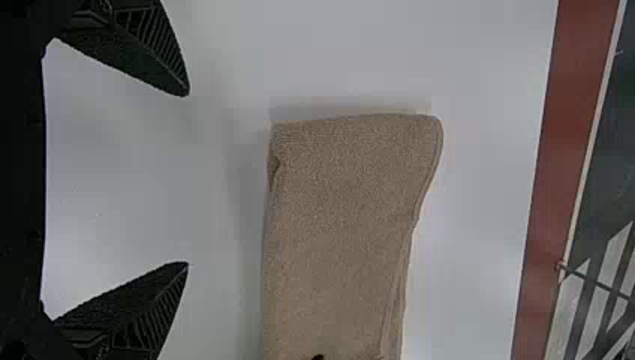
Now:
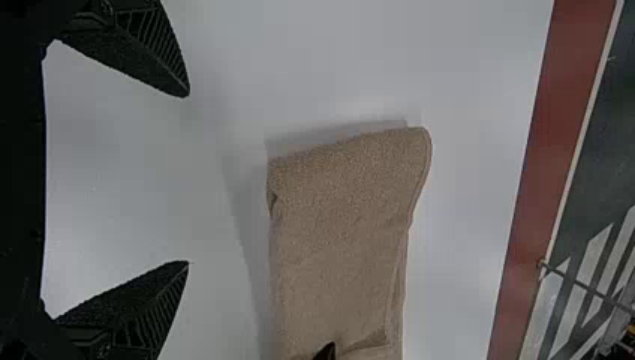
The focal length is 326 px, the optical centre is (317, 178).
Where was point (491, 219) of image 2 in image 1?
[506, 214]
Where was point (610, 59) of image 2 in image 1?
[618, 53]
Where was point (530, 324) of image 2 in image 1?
[552, 329]
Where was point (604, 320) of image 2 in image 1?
[630, 323]
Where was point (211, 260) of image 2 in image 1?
[211, 261]
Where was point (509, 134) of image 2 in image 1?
[520, 123]
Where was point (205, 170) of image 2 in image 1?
[201, 164]
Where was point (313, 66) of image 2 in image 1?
[310, 53]
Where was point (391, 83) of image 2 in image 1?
[393, 70]
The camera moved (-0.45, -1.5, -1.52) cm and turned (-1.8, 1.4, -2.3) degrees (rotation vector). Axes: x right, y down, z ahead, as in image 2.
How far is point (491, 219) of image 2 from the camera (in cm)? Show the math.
Match in image 1: (506, 214)
Lens distortion: small
With the camera's turn undone = (506, 214) rotated by (1.8, -1.4, 2.3) degrees = (494, 211)
Shift in y = 211 - 219 = -8 px, too small to triangulate
Depth by eye ≈ 52.7 cm
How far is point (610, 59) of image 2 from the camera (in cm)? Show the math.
Match in image 1: (618, 53)
Lens distortion: small
With the camera's turn undone = (618, 53) rotated by (1.8, -1.4, 2.3) degrees = (612, 56)
Shift in y = 56 - 59 = -3 px, too small to triangulate
Depth by eye ≈ 233.7 cm
